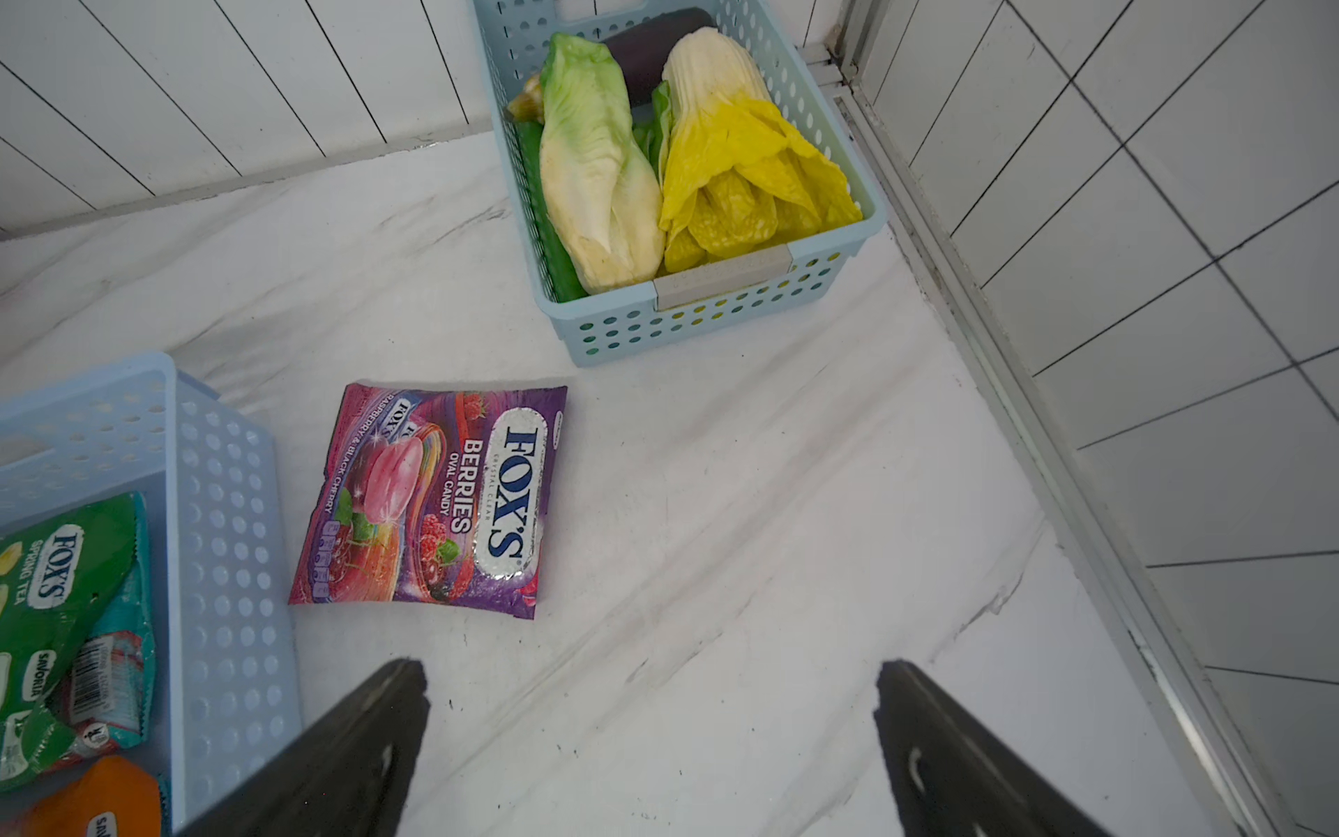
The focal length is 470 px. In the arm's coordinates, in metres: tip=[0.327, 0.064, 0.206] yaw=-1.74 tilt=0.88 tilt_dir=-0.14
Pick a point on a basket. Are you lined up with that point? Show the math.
Basket: pixel (127, 428)
Where the gripper would land, going straight down: (662, 657)
Gap right in the picture ≈ -0.315 m
Gap up in the picture ≈ 0.112 m
Picture right, in the arm's axes = (cos(yaw), sin(yaw)) = (cos(-1.74), sin(-1.74)) = (-0.168, -0.986)
Picture up, in the arm's axes = (-sin(yaw), cos(yaw)) = (0.986, -0.168)
Move = gap right * picture right + gap up * picture up = -0.315 * (-0.168, -0.986) + 0.112 * (0.986, -0.168) = (0.163, 0.292) m
Target = tip + move = (0.327, 0.064) + (0.163, 0.292) = (0.490, 0.356) m
Length of the move = sqrt(0.163^2 + 0.292^2) = 0.334 m
Lined up (within 0.02 m)? 0.334 >= 0.02, so no
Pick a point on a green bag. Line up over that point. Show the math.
Green bag: pixel (104, 538)
Where the gripper would land, going straight down: (662, 657)
Gap right in the picture ≈ -0.321 m
Gap up in the picture ≈ 0.055 m
Picture right, in the arm's axes = (cos(yaw), sin(yaw)) = (cos(-1.74), sin(-1.74)) = (-0.168, -0.986)
Picture up, in the arm's axes = (-sin(yaw), cos(yaw)) = (0.986, -0.168)
Move = gap right * picture right + gap up * picture up = -0.321 * (-0.168, -0.986) + 0.055 * (0.986, -0.168) = (0.108, 0.307) m
Target = tip + move = (0.327, 0.064) + (0.108, 0.307) = (0.435, 0.371) m
Length of the move = sqrt(0.108^2 + 0.307^2) = 0.325 m
Lined up before the move (within 0.02 m)? 0.325 >= 0.02, so no
